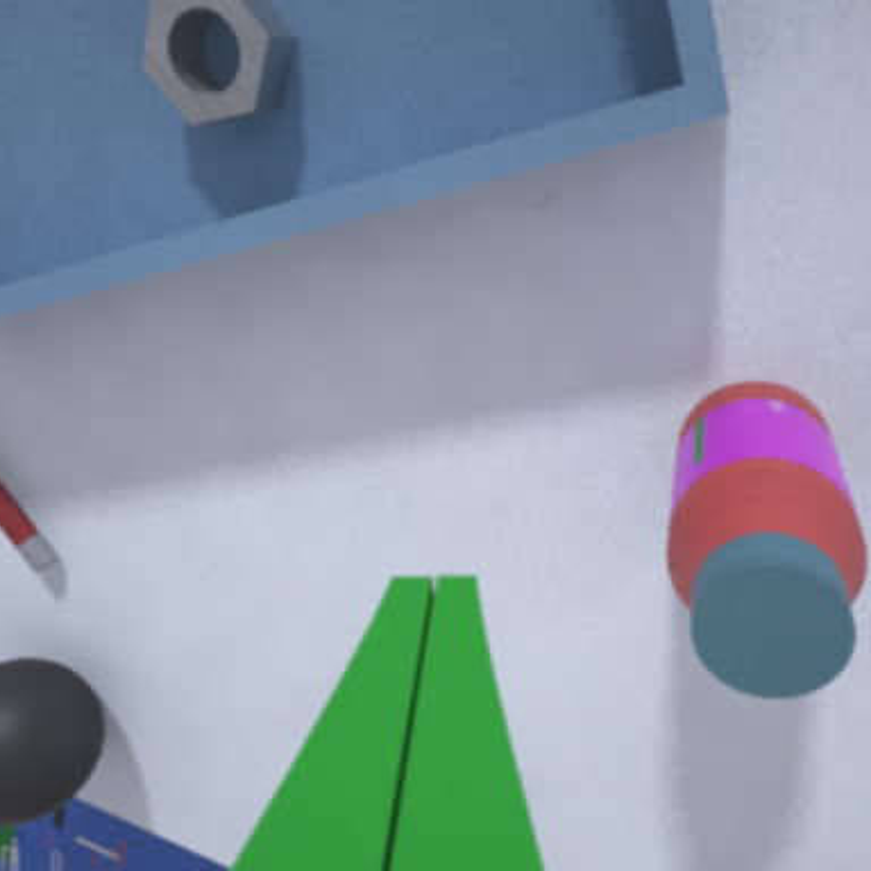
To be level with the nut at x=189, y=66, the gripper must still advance 0.131 meters.
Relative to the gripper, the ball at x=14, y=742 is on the left.
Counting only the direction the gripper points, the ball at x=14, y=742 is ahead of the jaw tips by 0.133 meters.
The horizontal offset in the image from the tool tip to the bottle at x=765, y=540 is 0.061 meters right.
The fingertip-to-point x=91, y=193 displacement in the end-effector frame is 0.112 meters left, 0.054 meters up and 0.152 meters forward.
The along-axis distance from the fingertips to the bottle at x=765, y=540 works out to 0.038 meters.
